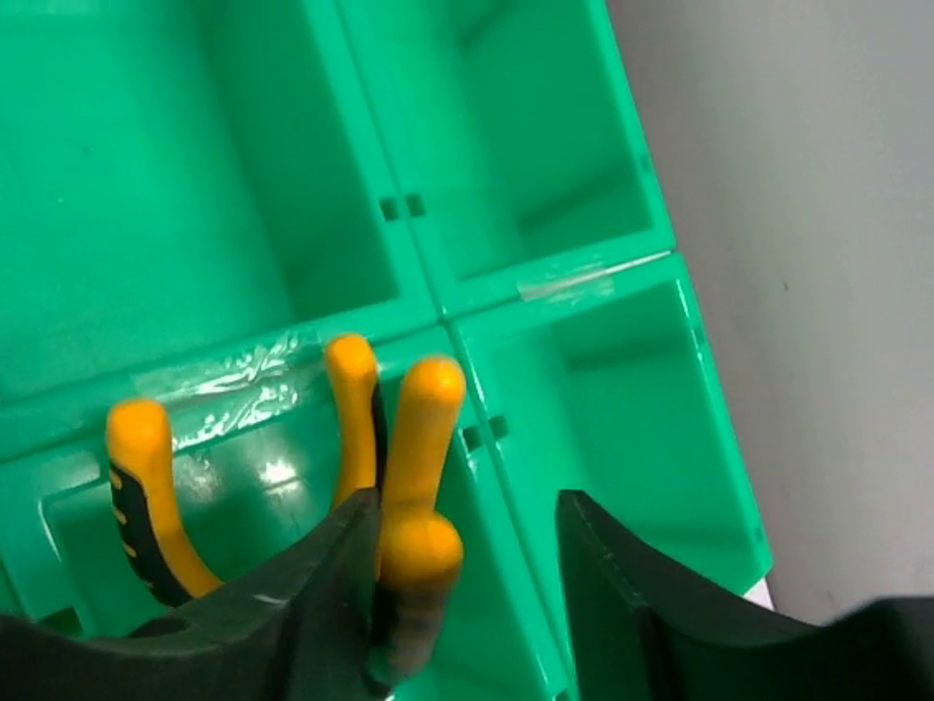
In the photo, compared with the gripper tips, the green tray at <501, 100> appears higher.
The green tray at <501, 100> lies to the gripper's right.
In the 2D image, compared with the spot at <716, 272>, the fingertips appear lower.
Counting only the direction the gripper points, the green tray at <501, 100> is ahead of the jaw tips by 20.6 centimetres.
